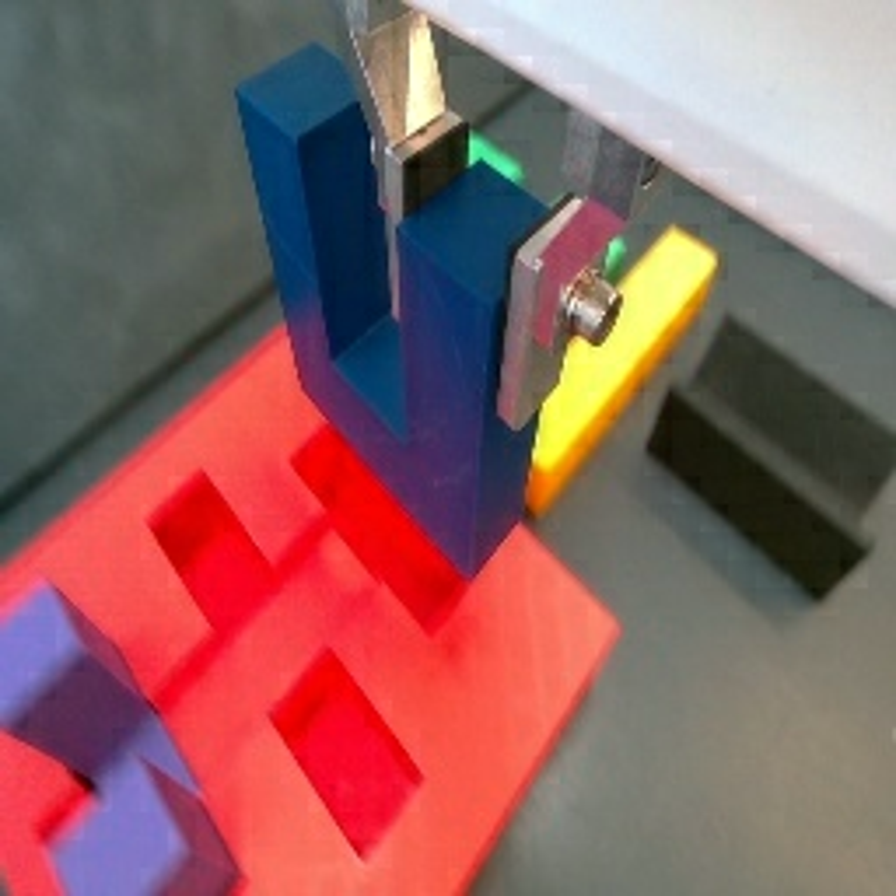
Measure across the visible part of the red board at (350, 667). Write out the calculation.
Actual size ≈ 22.6 cm
Endpoints: (155, 443), (496, 833)
Size in pixels = √((496 − 155)² + (833 − 443)²) = 518 px
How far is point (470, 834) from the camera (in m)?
0.21
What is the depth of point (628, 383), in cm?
35.3
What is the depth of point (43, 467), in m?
0.35
